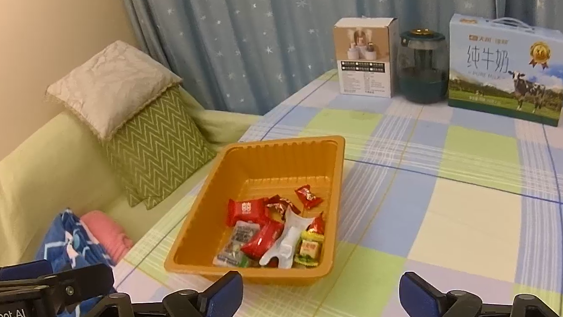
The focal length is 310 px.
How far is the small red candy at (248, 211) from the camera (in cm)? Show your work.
Real size ≈ 6.1 cm
Endpoints: (227, 212), (266, 211)
Size in pixels = √((266 - 227)² + (212 - 211)²) = 39 px
Distance = focal length · real size / size in pixels = 310 · 6.1 / 39 = 48.5 cm
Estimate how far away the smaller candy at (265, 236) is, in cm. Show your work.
Real size ≈ 6.6 cm
Endpoints: (247, 255), (280, 222)
Size in pixels = √((280 - 247)² + (255 - 222)²) = 47 px
Distance = focal length · real size / size in pixels = 310 · 6.6 / 47 = 43.5 cm
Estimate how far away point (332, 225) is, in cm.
36.7
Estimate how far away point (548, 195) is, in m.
0.421
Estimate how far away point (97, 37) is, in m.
1.061
